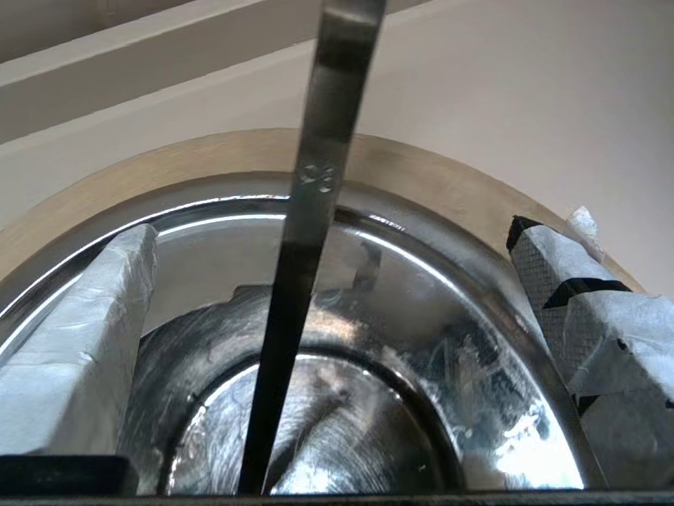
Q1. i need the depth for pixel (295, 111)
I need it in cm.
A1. 21.0 cm

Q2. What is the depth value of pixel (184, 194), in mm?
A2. 181 mm

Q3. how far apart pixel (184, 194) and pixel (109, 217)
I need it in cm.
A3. 3.1 cm

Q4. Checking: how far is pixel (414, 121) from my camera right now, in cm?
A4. 21.4 cm

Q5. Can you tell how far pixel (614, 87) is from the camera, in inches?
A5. 9.1 in

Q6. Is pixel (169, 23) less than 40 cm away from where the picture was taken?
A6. yes

